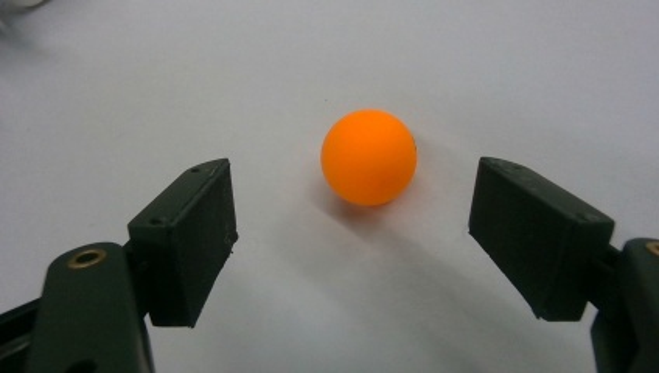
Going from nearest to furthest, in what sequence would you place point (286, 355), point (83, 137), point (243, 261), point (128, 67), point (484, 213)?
point (484, 213) → point (286, 355) → point (243, 261) → point (83, 137) → point (128, 67)

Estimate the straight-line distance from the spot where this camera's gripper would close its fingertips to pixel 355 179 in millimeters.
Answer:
21

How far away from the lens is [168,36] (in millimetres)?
254

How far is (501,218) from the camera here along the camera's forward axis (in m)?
0.089

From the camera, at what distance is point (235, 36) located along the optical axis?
0.237 metres

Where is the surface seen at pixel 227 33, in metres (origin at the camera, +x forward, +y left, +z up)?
(0.241, 0.072, 0.109)

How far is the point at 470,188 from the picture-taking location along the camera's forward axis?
0.482 ft

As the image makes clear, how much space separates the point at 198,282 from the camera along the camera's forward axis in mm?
77

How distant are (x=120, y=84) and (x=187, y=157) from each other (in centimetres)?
10.0

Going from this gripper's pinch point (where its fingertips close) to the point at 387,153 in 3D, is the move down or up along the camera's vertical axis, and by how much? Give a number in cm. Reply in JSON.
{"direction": "up", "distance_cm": 1.9}

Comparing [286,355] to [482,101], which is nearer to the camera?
[286,355]

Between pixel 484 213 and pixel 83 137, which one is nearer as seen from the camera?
pixel 484 213

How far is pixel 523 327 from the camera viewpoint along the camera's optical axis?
0.116 meters

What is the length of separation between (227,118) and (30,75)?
7.76 inches

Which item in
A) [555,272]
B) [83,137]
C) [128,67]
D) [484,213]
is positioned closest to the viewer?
[555,272]

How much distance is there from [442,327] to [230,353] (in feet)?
0.262

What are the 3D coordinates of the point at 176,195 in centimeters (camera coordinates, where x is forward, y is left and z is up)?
(8.0, 3.6, -0.2)

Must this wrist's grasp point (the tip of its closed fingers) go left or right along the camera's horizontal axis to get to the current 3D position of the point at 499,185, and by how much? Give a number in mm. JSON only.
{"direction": "right", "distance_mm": 36}

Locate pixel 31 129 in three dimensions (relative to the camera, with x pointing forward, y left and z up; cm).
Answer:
(22.9, 20.3, 3.9)

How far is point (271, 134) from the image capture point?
18.4 cm

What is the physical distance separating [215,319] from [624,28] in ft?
0.807

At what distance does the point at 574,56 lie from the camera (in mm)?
173

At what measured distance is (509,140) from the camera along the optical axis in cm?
15.6

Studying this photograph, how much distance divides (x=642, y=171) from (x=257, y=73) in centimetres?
20.0

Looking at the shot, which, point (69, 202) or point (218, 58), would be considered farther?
point (218, 58)

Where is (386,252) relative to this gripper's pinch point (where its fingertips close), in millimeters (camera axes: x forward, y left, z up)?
(27, -15, -21)

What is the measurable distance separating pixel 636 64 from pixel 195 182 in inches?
8.19
